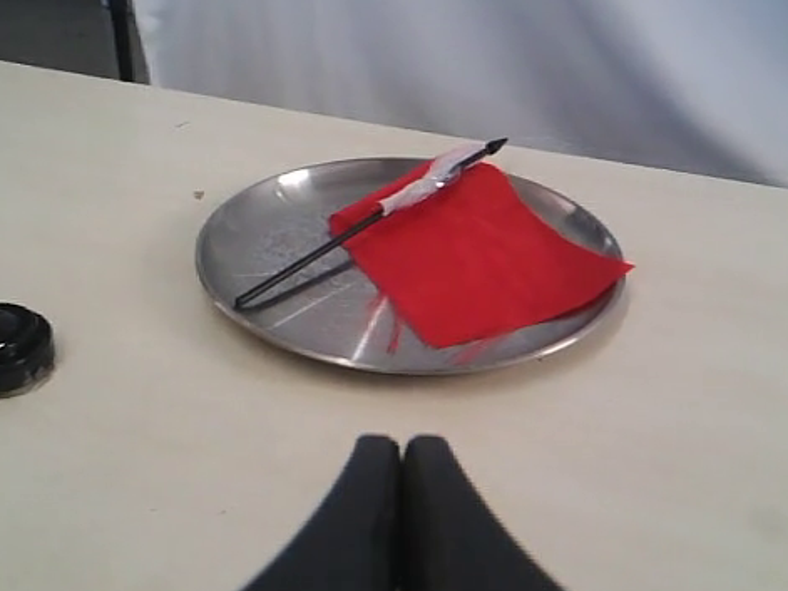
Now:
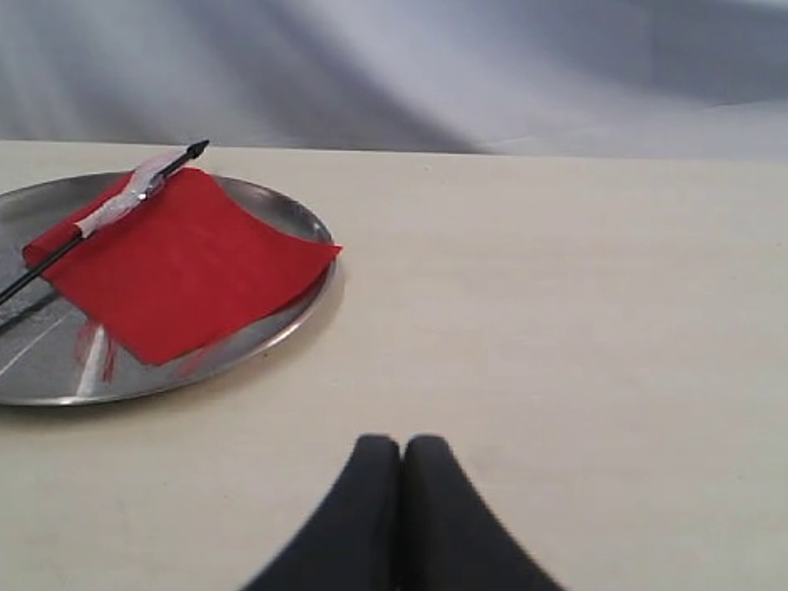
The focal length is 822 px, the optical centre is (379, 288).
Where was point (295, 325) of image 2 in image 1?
[576, 337]
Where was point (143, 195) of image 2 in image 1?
[441, 183]
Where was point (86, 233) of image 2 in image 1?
[386, 211]
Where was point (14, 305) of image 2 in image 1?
[317, 267]
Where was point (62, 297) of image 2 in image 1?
[357, 267]
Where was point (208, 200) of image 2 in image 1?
[499, 196]
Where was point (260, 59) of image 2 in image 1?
[555, 62]
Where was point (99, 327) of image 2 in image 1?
[386, 301]
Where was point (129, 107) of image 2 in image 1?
[420, 96]
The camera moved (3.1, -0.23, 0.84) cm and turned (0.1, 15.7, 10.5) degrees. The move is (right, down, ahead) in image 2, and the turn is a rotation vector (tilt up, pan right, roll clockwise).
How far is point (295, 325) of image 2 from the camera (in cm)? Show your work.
Match in image 1: (576, 337)
Lens distortion: small
With the camera's turn undone = (576, 337) rotated by (-0.1, -15.7, -10.5) degrees = (354, 322)
Parallax in x = 354 - 295 = 59 px
Pixels from centre = 354 - 379 = -25 px
Depth = (focal length × move right - pixels from centre × move ahead) / parallax = (822 × 3.1 - (-25) × 0.84) / 59 = (2548.2 - (-21)) / 59 = 2569.2 / 59 = 43.5 cm
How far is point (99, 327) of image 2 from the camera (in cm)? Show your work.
Match in image 1: (386, 301)
Lens distortion: small
With the camera's turn undone = (386, 301) rotated by (-0.1, -15.7, -10.5) degrees = (159, 323)
Parallax in x = 159 - 99 = 60 px
Pixels from centre = 159 - 379 = -220 px
Depth = (focal length × move right - pixels from centre × move ahead) / parallax = (822 × 3.1 - (-220) × 0.84) / 60 = (2548.2 - (-184.8)) / 60 = 2733 / 60 = 45.5 cm
